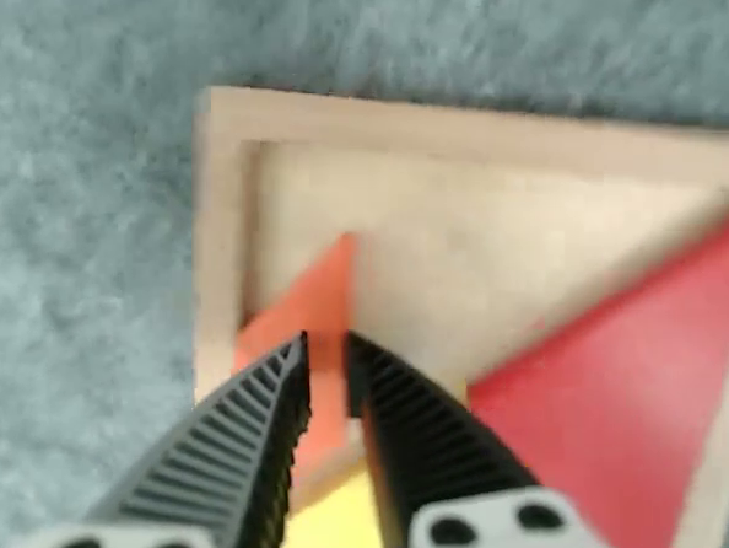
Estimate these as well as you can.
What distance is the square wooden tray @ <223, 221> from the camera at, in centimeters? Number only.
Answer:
12.1
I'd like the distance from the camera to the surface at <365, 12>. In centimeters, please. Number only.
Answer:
11.1
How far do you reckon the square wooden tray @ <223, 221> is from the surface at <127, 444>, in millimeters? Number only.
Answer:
71
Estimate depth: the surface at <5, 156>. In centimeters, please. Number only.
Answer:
13.0
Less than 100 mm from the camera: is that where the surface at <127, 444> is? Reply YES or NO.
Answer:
NO.
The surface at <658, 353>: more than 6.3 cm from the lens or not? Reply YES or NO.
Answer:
YES.
